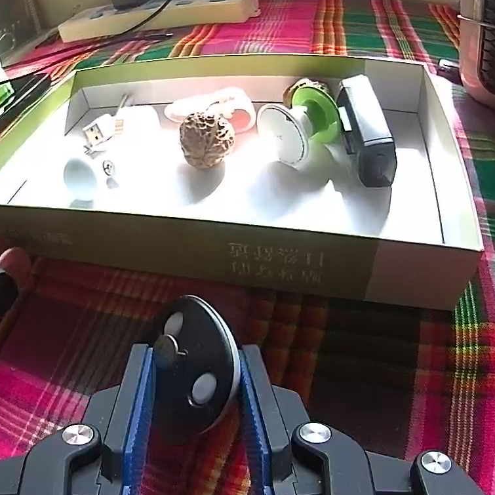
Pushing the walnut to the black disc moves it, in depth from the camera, closer
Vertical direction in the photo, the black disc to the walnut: up.
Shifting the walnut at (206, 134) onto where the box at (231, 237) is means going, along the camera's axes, 0.6 centimeters right, 5.4 centimeters down and 5.8 centimeters back.
